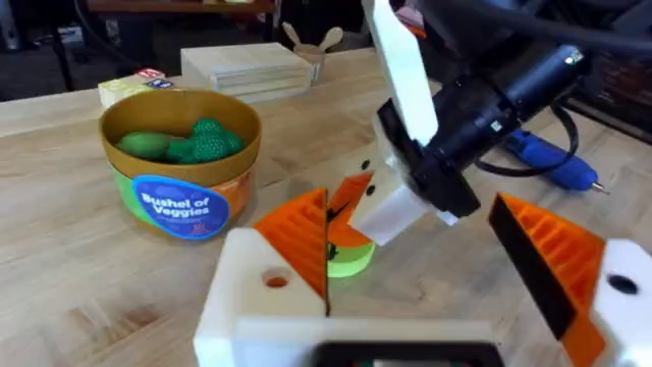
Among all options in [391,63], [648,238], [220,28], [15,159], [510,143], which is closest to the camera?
[391,63]

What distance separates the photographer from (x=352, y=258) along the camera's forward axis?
0.35 meters

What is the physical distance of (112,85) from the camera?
50.9cm

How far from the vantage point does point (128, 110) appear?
1.168 feet

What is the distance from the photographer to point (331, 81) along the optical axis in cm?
73.5

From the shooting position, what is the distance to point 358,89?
725 millimetres

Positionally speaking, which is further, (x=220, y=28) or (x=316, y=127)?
(x=220, y=28)

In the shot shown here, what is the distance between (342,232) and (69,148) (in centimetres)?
35.5

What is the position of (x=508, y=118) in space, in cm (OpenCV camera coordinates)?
(12.5, -4.6, 25.0)

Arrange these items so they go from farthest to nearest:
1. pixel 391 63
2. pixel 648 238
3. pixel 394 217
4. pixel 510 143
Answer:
pixel 510 143
pixel 648 238
pixel 394 217
pixel 391 63

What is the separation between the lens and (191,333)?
11.25 inches

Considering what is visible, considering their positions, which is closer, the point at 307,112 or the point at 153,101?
the point at 153,101

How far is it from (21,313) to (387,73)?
0.32m

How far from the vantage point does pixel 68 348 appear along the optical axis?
0.26m

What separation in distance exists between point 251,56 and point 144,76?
17.2 cm

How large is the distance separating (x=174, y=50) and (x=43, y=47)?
2.693 feet

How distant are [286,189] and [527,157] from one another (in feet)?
1.30

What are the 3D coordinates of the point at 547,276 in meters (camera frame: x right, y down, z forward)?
(0.075, 0.030, 0.125)

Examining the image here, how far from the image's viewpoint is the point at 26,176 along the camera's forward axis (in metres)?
0.39

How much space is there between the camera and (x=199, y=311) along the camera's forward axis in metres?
0.30

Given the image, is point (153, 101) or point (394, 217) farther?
point (153, 101)

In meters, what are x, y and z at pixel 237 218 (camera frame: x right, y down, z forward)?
(-0.089, 0.033, 0.389)

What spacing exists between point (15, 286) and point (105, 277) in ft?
0.21
